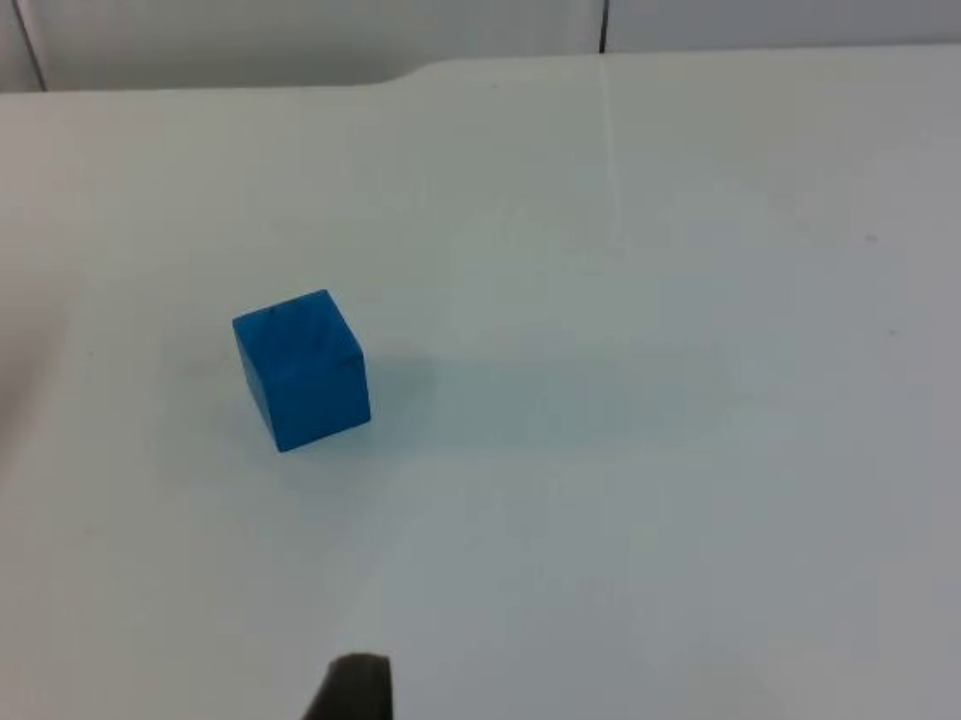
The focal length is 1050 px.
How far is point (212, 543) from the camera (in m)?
0.476
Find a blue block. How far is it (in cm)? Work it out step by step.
Pixel: (300, 352)
Edge pixels: (282, 304), (329, 434)
Span in the image = √((329 − 282)² + (434 − 304)²) = 138 px
Physical span ≈ 6.6 cm
Depth = focal length × physical span ÷ span in the image = 1050 × 6.6 ÷ 138 = 50.2 cm
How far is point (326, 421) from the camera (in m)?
0.505
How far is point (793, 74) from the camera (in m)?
0.701
